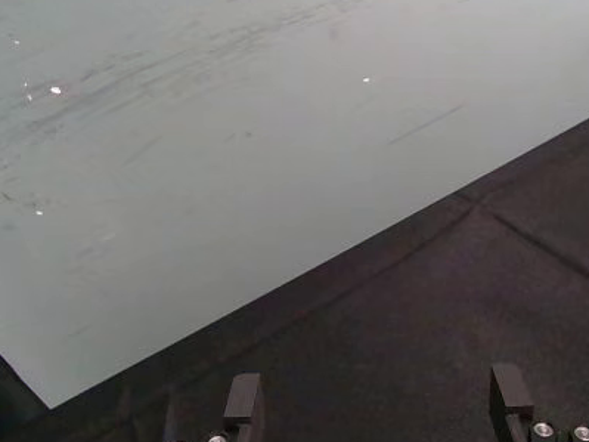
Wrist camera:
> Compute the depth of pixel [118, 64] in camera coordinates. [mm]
643mm
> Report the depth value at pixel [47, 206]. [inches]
26.9in
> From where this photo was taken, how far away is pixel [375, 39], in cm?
69.4cm
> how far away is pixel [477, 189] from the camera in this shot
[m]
0.544m
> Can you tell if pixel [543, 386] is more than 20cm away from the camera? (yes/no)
yes
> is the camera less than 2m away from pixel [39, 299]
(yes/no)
yes
